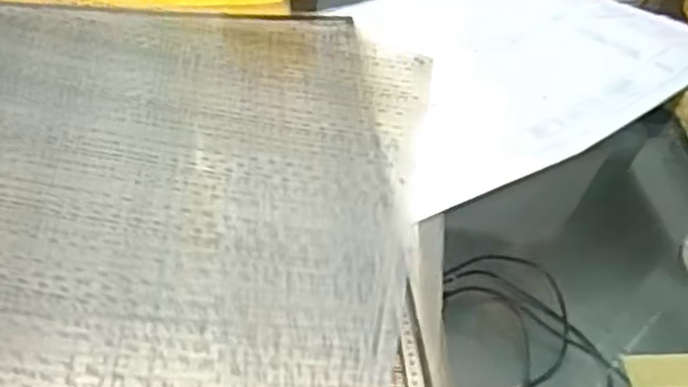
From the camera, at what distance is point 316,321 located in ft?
1.215

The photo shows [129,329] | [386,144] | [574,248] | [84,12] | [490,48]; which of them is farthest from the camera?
[574,248]

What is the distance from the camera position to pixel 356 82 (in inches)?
20.48

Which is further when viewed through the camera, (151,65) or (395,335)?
(151,65)

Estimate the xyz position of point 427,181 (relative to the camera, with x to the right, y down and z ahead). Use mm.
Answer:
(49, -7, 471)

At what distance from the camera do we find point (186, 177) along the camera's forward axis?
406 millimetres

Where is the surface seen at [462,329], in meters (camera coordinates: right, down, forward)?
(0.091, 0.109, 0.594)

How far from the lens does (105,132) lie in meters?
0.434

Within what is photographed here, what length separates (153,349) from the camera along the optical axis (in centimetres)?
33.4

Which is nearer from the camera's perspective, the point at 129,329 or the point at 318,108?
the point at 129,329

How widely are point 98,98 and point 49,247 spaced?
5.57 inches

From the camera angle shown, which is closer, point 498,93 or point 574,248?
point 498,93

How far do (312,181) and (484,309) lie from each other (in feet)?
0.800

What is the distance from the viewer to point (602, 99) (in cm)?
55.7

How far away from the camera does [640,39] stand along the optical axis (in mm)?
603

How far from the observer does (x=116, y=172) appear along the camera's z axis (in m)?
0.403

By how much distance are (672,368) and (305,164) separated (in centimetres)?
21.8

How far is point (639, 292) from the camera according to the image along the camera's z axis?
93.7 centimetres

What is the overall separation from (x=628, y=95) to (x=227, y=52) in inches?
11.25

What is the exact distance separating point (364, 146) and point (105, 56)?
0.199m

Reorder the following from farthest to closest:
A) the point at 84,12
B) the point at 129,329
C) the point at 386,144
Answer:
1. the point at 84,12
2. the point at 386,144
3. the point at 129,329

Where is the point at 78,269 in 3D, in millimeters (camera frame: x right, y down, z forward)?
(-136, 39, 348)

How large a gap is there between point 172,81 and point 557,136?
26.5cm
